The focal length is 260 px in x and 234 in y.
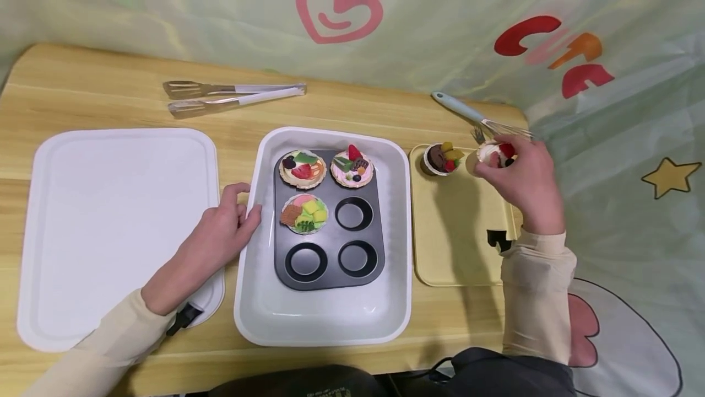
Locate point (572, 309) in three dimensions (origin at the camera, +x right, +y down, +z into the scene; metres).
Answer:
(0.424, 0.231, 0.486)

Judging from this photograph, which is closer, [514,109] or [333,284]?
[333,284]

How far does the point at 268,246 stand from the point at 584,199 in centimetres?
56.3

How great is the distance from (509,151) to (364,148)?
0.756 feet

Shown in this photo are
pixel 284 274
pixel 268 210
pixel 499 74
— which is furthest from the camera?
pixel 499 74

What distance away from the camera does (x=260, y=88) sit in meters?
0.478

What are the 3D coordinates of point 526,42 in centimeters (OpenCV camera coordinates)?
(29.1, -28.2, 42.1)

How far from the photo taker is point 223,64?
1.579 ft

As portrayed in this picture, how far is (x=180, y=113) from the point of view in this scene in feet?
1.474

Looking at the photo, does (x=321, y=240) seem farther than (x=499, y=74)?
No

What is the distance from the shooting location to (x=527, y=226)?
0.320 metres

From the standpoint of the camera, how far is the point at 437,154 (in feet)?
1.548

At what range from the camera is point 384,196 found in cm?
49.1

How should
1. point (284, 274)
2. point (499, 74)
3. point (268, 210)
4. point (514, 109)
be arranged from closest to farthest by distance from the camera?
point (284, 274), point (268, 210), point (499, 74), point (514, 109)

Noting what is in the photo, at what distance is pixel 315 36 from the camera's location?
1.335 ft

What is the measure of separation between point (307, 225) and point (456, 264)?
0.303 meters

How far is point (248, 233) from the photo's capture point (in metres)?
0.345

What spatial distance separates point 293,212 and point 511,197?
11.71 inches

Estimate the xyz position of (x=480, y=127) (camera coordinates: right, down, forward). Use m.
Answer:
(0.292, -0.172, 0.569)

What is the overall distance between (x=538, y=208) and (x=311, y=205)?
11.64 inches

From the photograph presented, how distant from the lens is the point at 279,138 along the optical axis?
430mm

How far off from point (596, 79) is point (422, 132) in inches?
11.95

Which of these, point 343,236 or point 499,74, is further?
point 499,74
